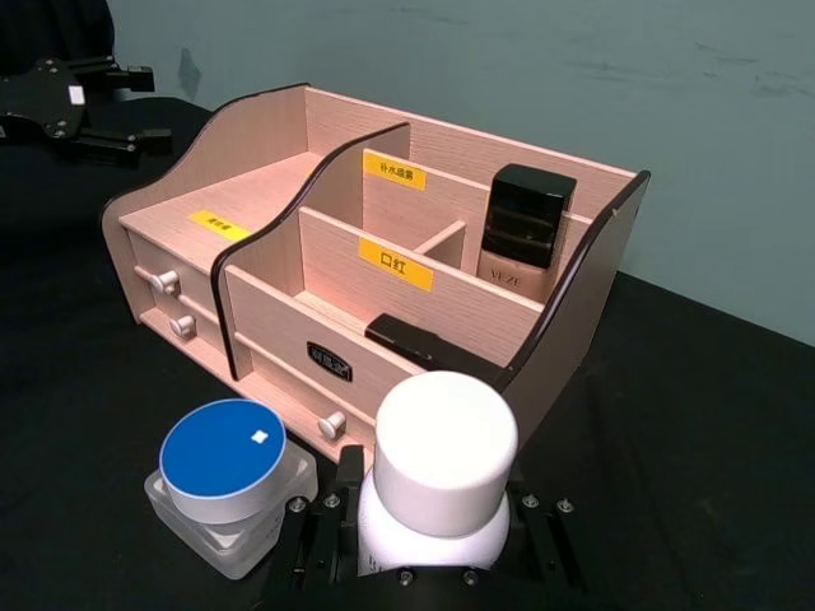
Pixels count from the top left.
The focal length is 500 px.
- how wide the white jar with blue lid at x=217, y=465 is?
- roughly 5.1 centimeters
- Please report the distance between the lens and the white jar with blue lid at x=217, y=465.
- About 21.2 centimeters.
